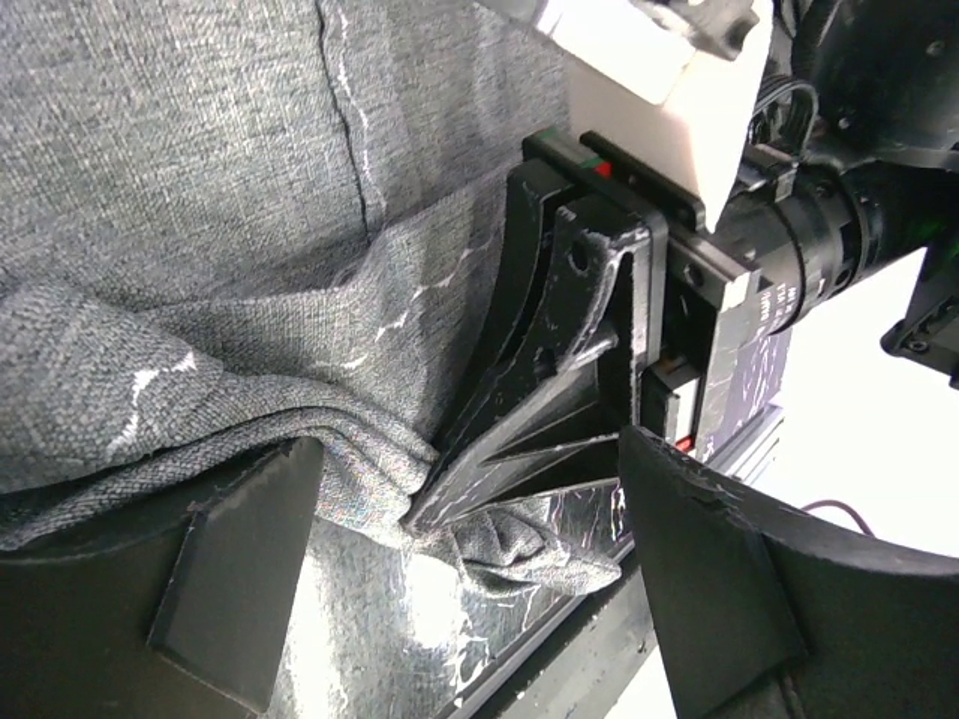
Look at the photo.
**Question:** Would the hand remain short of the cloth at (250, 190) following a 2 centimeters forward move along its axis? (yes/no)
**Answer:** Yes

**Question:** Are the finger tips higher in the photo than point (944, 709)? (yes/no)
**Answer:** Yes

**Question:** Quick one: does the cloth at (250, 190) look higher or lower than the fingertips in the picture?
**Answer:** Higher

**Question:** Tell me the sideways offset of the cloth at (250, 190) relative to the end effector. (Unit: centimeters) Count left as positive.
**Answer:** +5.4

